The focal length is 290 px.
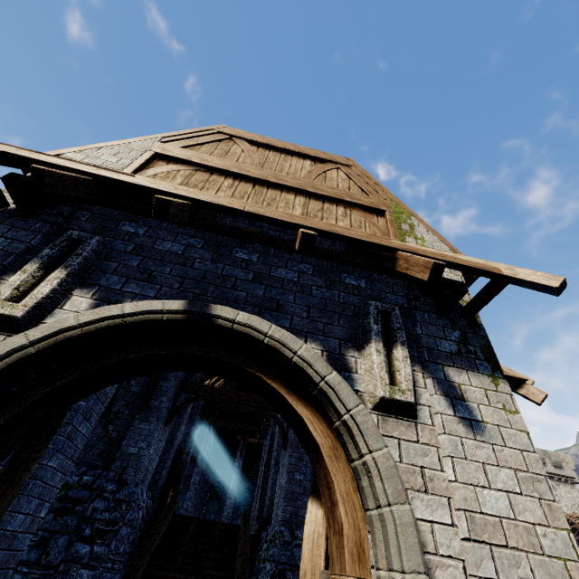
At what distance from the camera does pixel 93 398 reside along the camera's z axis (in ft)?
16.8

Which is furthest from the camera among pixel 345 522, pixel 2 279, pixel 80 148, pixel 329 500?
pixel 80 148

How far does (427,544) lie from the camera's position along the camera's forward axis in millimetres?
2092

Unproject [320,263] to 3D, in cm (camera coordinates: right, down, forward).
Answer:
(43, -35, 398)

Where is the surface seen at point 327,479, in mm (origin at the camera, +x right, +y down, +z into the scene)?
(318, 1565, 2391)

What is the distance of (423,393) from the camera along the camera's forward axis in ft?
9.61

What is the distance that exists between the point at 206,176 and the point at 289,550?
968 centimetres

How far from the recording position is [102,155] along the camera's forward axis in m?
4.65

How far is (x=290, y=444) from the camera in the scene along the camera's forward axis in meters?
10.0

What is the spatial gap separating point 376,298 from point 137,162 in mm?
4343

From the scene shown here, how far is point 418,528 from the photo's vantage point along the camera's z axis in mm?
2145

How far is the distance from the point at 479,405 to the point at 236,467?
993 inches

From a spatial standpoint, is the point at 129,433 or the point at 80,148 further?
the point at 129,433

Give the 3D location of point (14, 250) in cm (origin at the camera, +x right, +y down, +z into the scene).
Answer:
(-291, -42, 306)

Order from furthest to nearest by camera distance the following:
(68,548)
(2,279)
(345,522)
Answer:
1. (68,548)
2. (2,279)
3. (345,522)

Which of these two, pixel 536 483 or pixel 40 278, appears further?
pixel 40 278

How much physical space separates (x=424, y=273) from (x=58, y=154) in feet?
17.8

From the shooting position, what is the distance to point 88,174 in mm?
2928

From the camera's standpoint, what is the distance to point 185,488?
2839 centimetres

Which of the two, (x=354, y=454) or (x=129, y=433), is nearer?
(x=354, y=454)

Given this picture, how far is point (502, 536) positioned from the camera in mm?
2176

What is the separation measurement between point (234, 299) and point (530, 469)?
10.5 ft

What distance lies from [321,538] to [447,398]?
1711 mm
